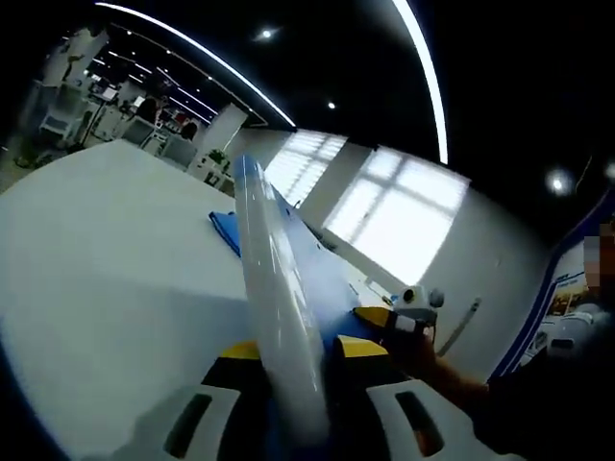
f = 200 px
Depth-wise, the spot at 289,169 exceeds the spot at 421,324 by 400 centimeters.
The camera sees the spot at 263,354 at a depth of 8 centimeters.
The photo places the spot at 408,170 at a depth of 270 centimeters.
